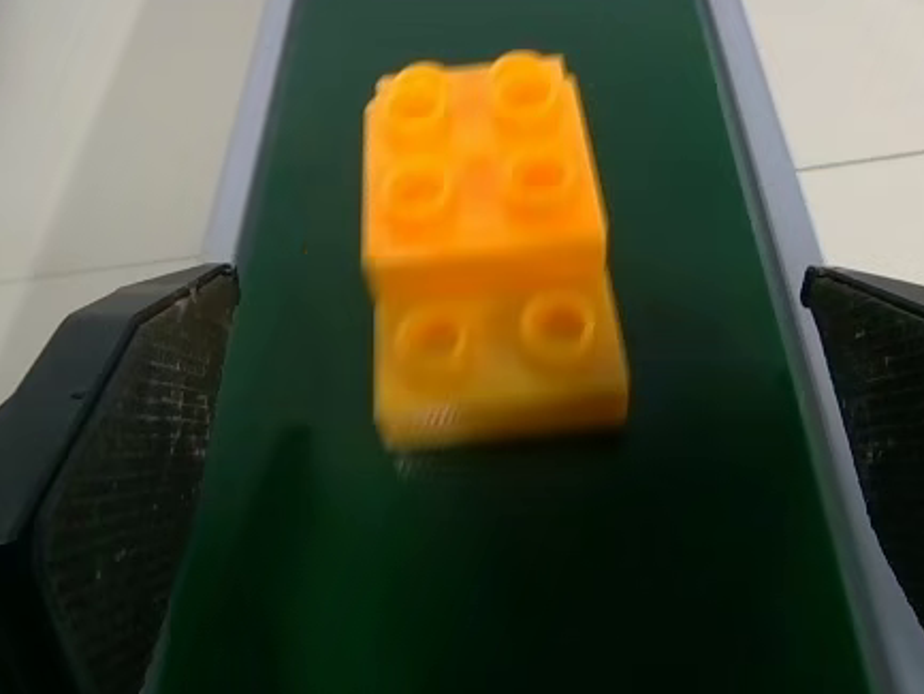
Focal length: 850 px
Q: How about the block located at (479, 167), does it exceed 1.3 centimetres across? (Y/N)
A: Y
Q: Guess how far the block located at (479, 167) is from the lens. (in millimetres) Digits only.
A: 109
